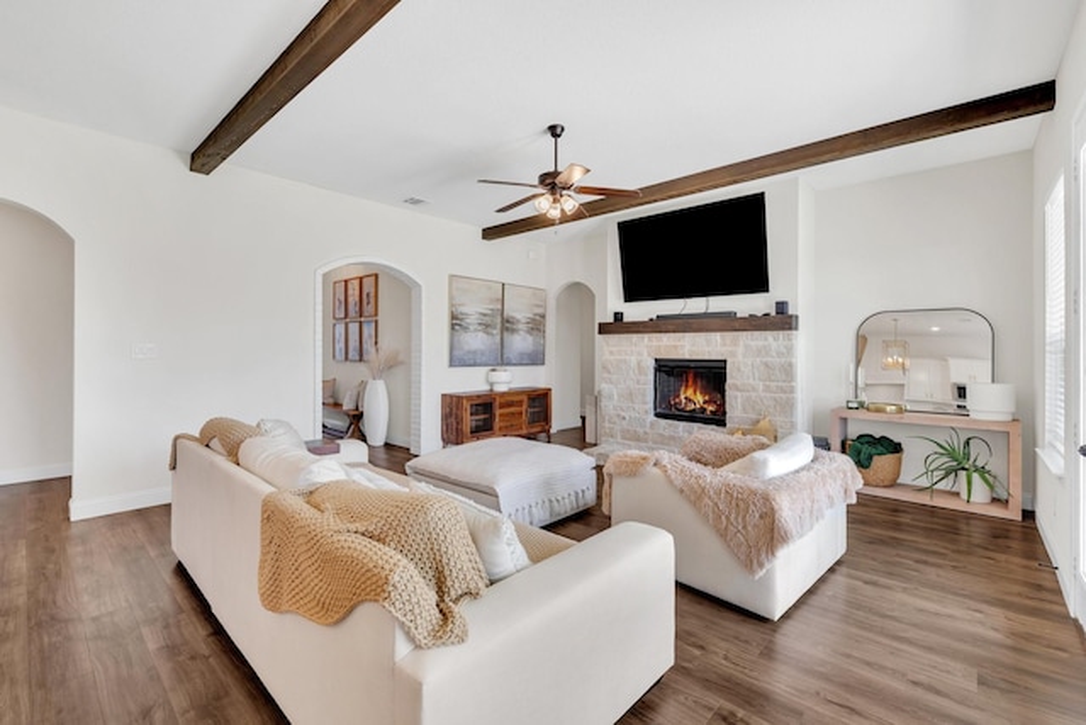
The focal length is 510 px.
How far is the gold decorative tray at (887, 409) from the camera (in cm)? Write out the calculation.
Edges: (865, 407), (904, 409)
True span ≈ 32.4 cm
Apparent span = √((904 - 865)² + (409 - 407)²) = 39 px
Distance = focal length × true span / apparent span = 510 × 32.4 / 39 = 423.7 cm
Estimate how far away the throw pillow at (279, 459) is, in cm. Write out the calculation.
Edges: (239, 448), (302, 485)
True span ≈ 28.1 cm
Apparent span = √((302 - 239)² + (485 - 448)²) = 73 px
Distance = focal length × true span / apparent span = 510 × 28.1 / 73 = 196.3 cm
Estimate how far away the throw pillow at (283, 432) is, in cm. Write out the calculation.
Edges: (255, 426), (305, 443)
True span ≈ 31.1 cm
Apparent span = √((305 - 255)² + (443 - 426)²) = 53 px
Distance = focal length × true span / apparent span = 510 × 31.1 / 53 = 299.3 cm
